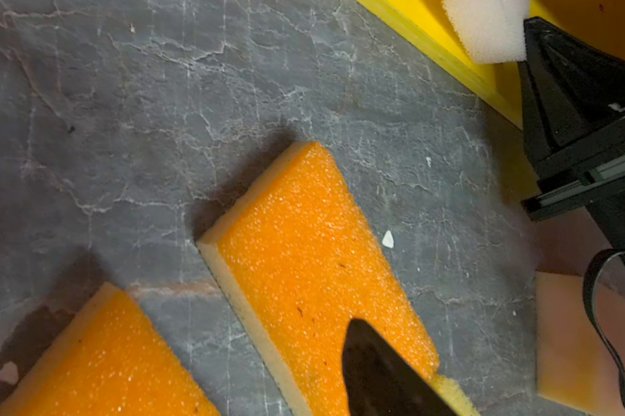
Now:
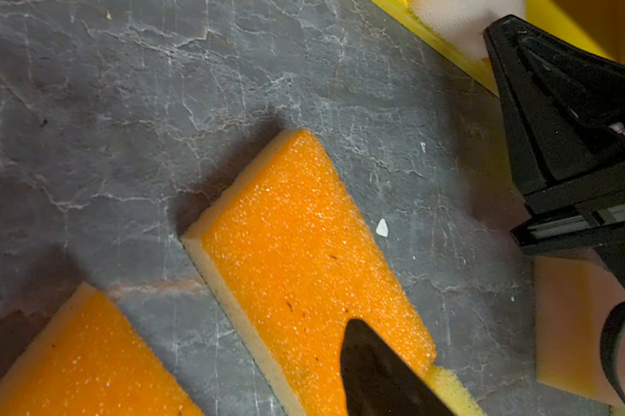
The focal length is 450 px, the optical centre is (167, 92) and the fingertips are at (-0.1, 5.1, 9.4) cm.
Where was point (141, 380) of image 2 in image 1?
[160, 376]
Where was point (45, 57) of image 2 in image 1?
[73, 67]
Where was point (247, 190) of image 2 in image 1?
[261, 199]
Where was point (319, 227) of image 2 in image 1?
[328, 236]
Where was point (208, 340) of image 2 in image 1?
[221, 342]
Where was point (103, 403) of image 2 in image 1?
[125, 397]
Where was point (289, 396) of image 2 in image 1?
[297, 398]
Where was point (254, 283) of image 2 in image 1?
[267, 288]
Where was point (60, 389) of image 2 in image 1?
[86, 382]
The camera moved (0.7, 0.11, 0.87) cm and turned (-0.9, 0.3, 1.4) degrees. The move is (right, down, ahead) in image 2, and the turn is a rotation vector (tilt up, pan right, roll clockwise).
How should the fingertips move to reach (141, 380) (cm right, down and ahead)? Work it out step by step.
Same point in image 1: (160, 376)
Lens distortion: small
Without the rotation = (160, 376) rotated by (0.9, -0.3, -1.4) degrees = (165, 366)
Disparity in x = 165 - 141 = 24 px
Pixels from centre = 165 - 167 = -2 px
Depth = (focal length · move right - pixels from centre · move ahead) / disparity = (450 · 0.7 - (-2) · 0.87) / 24 = (315 - (-1.74)) / 24 = 316.74 / 24 = 13.2 cm
Right of the camera ≈ -0.8 cm
Down from the camera ≈ 7.9 cm
Offset = (right, down, depth) - fingertips = (-0.8, 7.9, 13.2) - (-0.1, 5.1, 9.4) = (-0.7, 2.8, 3.8) cm
Between the fingers? no
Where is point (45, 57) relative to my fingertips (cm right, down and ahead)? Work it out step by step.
Same point in image 1: (73, 67)
Lens distortion: small
Without the rotation = (73, 67) rotated by (0.9, -0.3, -1.4) degrees = (70, 62)
Disparity in x = 70 - 45 = 25 px
Pixels from centre = 70 - 167 = -97 px
Depth = (focal length · move right - pixels from centre · move ahead) / disparity = (450 · 0.7 - (-97) · 0.87) / 25 = (315 - (-84.39)) / 25 = 399.39 / 25 = 16.0 cm
Right of the camera = (x - centre x) · depth / focal length = (45 - 167) · 16.0 / 450 = -4.3 cm
Down from the camera = (y - centre y) · depth / focal length = (57 - 92) · 16.0 / 450 = -1.2 cm
Offset = (right, down, depth) - fingertips = (-4.3, -1.2, 16.0) - (-0.1, 5.1, 9.4) = (-4.2, -6.3, 6.6) cm
Between the fingers? no
